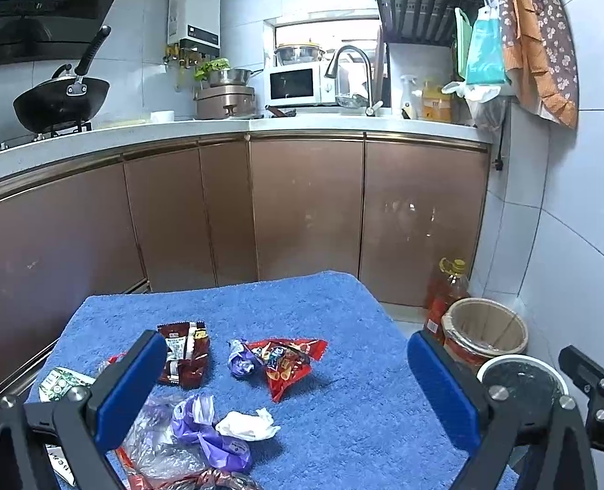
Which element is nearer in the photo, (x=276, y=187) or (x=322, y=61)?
(x=276, y=187)

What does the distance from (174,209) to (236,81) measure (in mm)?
935

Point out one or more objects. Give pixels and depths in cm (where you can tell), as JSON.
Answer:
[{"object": "blue towel", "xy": [339, 424], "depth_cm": 27.6}, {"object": "matt white paper wad", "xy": [247, 424], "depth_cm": 23.7}, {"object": "clear plastic bag", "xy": [156, 438]}, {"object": "wrappers", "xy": [287, 361], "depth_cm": 32.2}]

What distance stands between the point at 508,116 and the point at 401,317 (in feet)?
2.85

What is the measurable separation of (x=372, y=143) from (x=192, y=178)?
0.60m

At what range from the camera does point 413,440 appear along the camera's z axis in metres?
0.24

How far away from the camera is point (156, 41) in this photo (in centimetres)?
105.2

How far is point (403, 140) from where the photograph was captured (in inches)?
35.11

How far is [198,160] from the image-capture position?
80.8 centimetres

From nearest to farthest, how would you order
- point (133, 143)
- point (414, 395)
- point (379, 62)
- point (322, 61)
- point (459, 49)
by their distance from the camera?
point (414, 395), point (133, 143), point (459, 49), point (379, 62), point (322, 61)

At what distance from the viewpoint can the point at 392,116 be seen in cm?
132.7

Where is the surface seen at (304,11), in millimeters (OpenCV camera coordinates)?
(35, -1326, 1244)

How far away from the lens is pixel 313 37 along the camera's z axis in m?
1.42

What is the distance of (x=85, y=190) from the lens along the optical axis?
45.8 centimetres

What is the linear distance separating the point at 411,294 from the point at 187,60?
160.7 centimetres

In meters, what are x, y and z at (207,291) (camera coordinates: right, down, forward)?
(-0.180, 0.090, 0.530)

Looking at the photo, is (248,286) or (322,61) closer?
(248,286)

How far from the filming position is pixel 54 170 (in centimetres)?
37.5
